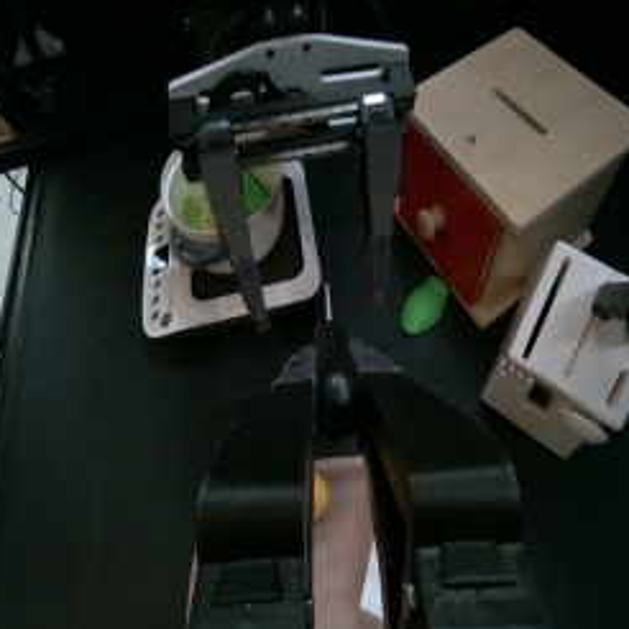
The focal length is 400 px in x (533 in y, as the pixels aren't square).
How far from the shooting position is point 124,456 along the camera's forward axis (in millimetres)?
351

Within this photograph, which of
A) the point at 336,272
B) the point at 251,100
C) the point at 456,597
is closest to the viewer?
the point at 456,597

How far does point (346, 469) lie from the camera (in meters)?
0.320

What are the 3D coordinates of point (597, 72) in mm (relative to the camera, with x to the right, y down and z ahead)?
(396, -254, 558)

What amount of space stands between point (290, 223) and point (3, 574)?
1.119ft

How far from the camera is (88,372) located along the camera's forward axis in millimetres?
395

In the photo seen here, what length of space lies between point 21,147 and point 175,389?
1.318ft

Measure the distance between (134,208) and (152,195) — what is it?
0.083 feet

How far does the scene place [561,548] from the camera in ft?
0.965

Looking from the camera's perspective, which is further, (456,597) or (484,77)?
(484,77)

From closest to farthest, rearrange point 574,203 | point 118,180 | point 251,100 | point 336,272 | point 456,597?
1. point 456,597
2. point 251,100
3. point 574,203
4. point 336,272
5. point 118,180

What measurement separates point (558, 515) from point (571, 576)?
1.27 inches

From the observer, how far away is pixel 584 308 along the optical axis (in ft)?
0.817

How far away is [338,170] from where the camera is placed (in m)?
0.512

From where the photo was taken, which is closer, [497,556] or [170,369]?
[497,556]

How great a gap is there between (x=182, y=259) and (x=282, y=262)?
101 millimetres

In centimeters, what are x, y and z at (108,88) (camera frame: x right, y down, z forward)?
(-32.2, -26.5, 62.1)

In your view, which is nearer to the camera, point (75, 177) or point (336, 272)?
point (336, 272)

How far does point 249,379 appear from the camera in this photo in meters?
0.380

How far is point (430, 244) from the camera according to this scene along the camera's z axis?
1.359 ft

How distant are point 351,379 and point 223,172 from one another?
0.139 m

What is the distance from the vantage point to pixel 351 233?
1.503 feet

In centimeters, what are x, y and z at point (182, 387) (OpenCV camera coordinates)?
(-12.5, 5.2, 38.1)
